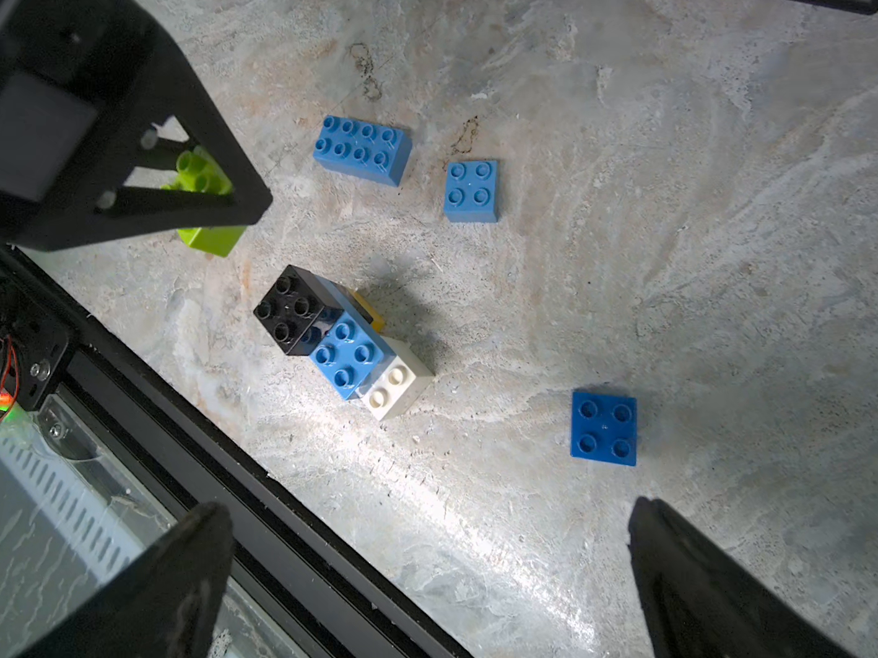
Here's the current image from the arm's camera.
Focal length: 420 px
[INFO] measured fingertip distance to the dark blue square near <605, 429>: 16 centimetres
